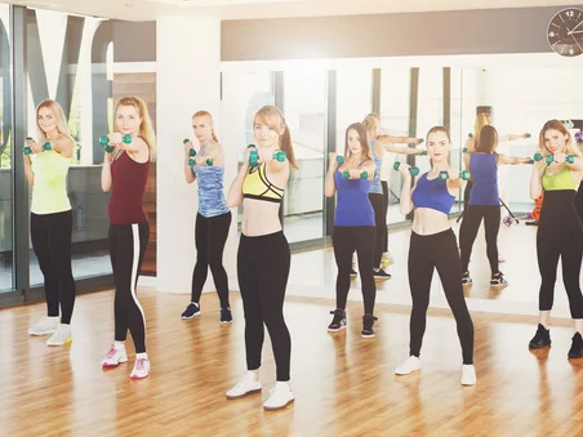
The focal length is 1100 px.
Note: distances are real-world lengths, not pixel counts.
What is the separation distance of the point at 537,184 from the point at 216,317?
282 cm

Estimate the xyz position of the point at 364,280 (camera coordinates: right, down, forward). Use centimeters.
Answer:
(50, 43, 763)

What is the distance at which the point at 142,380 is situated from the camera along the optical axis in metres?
6.38

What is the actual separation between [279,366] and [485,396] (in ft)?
3.81

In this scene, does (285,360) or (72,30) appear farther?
(72,30)

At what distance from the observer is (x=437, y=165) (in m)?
6.20

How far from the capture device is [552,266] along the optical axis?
6932 millimetres

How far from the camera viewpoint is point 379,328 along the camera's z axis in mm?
8051

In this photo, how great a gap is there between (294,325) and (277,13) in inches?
107

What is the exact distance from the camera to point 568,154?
6762 mm

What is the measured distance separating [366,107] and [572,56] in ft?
6.37

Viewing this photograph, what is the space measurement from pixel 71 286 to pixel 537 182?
10.2 feet

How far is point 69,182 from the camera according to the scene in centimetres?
964

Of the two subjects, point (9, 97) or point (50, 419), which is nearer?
point (50, 419)

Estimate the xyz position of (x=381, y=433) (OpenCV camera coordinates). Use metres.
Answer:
(0.43, 1.03, 5.26)

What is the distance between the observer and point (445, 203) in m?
6.16

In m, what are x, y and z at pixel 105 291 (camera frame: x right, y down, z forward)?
(-1.65, 0.65, 9.83)

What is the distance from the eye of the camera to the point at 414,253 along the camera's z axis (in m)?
6.23

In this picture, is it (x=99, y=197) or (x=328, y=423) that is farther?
(x=99, y=197)

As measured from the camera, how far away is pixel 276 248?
5.57m

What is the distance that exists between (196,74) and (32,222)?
2.78 meters
